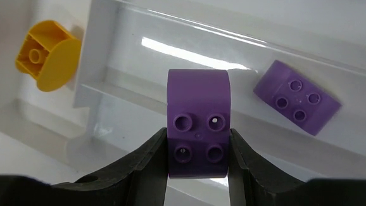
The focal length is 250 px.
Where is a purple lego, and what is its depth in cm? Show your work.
Pixel: (197, 118)
Opposite edges: (199, 70), (199, 178)
Apparent size = 178 − 70 = 108 px
Actual size ≈ 5.7 cm
Depth = focal length × actual size ÷ apparent size = 250 × 5.7 ÷ 108 = 13.2 cm
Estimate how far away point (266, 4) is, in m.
0.202
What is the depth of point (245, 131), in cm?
22.0
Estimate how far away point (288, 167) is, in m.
0.215
